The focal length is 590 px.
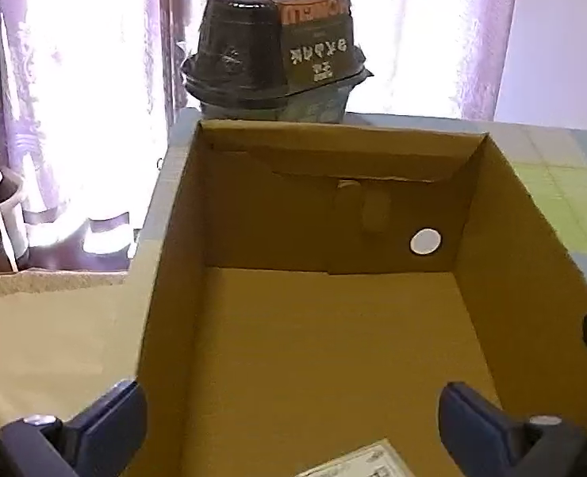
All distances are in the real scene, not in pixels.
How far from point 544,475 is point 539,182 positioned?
607 mm

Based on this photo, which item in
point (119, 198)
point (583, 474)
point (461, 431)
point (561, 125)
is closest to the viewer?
point (583, 474)

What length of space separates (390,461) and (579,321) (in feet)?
0.408

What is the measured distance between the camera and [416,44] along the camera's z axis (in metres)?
1.545

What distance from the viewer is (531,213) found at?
338mm

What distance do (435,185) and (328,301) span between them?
0.119m

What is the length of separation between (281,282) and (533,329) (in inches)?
7.98

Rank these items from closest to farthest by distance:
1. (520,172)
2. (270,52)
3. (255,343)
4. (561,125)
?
(255,343), (270,52), (520,172), (561,125)

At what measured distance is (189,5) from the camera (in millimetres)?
1403

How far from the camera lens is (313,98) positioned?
57.6cm

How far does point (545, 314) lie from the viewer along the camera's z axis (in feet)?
1.042

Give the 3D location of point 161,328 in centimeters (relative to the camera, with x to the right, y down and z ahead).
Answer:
(-6.2, 4.2, 27.1)

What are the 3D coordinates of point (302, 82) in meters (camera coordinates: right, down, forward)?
(0.009, -0.150, 0.557)

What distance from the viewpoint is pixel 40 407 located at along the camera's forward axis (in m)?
0.663

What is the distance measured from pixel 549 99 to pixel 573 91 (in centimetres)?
12.5

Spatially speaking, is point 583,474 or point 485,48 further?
point 485,48

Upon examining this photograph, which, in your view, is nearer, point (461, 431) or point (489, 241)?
point (461, 431)

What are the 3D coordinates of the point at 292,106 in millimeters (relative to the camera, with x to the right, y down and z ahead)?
(-1, -127, 561)

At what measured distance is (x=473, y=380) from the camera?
389mm

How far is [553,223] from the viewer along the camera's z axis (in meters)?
0.560

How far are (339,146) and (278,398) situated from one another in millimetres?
176

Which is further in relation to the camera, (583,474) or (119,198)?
(119,198)

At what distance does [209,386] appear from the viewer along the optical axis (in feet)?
1.227
